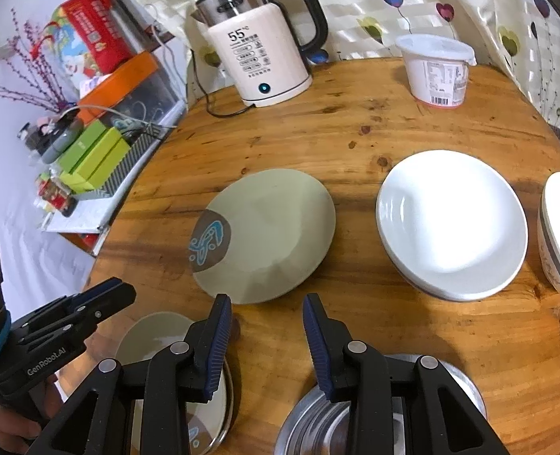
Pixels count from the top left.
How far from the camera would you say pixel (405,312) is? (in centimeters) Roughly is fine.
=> The depth is 16 centimeters.
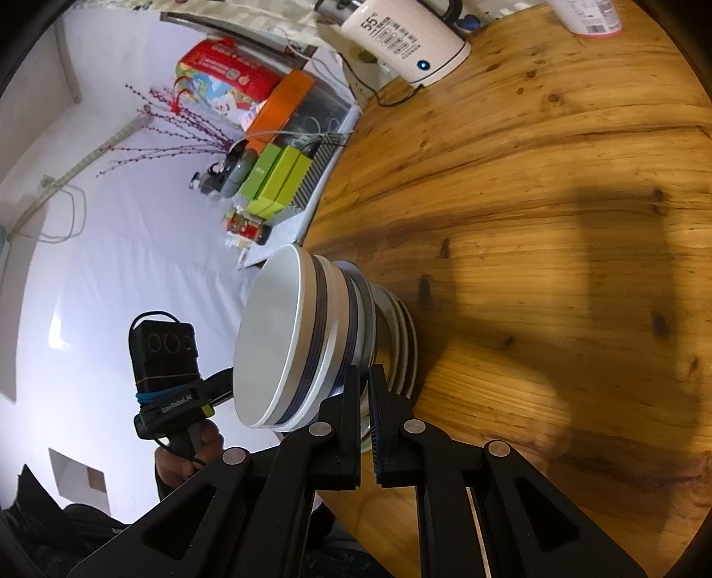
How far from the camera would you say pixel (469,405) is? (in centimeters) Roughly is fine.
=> The depth is 15 centimeters.
